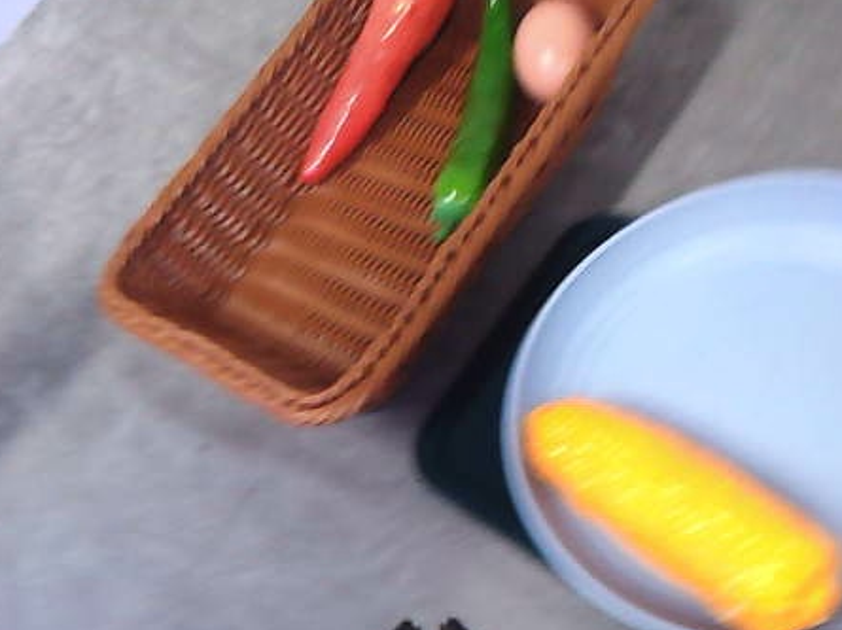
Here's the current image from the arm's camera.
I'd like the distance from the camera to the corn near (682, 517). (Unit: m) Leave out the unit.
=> 0.299
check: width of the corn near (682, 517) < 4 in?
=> yes
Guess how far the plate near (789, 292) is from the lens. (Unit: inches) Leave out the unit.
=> 14.2
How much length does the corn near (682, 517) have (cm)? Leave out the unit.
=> 12.8
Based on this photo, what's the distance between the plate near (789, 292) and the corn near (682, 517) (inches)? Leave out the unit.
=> 5.0
